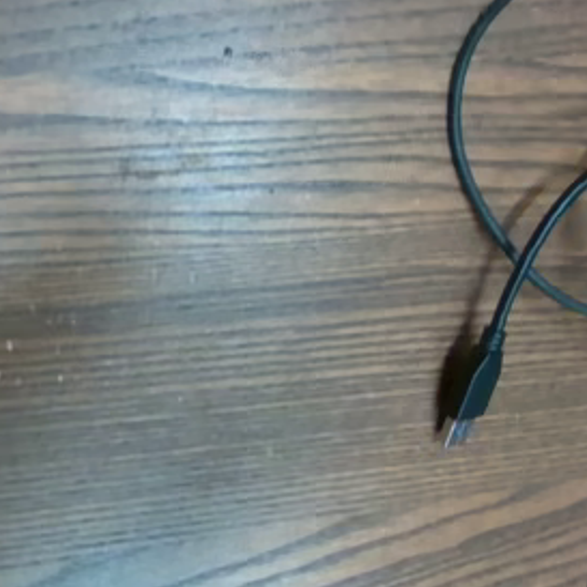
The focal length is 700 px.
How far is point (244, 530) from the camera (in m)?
0.261
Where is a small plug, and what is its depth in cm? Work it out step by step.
Pixel: (478, 364)
Opposite edges: (453, 447), (489, 327)
Size in pixels = sqrt((489 - 453)^2 + (447 - 327)^2) = 125 px
Physical size: about 4.9 cm
Depth = focal length * physical size / size in pixels = 700 * 4.9 / 125 = 27.4 cm
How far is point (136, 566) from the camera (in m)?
0.255
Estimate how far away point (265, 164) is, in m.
0.238
